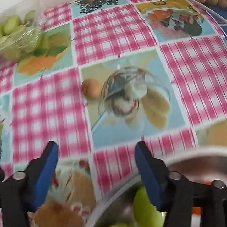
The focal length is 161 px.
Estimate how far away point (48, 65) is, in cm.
24.8
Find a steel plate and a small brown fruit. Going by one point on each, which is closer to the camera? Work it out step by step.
Steel plate: at (226, 155), depth ~ 11.6 cm
Small brown fruit: at (92, 87), depth ~ 19.2 cm
Depths: 11.6 < 19.2
Answer: steel plate
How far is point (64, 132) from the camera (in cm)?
20.3
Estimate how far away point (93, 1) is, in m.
0.287
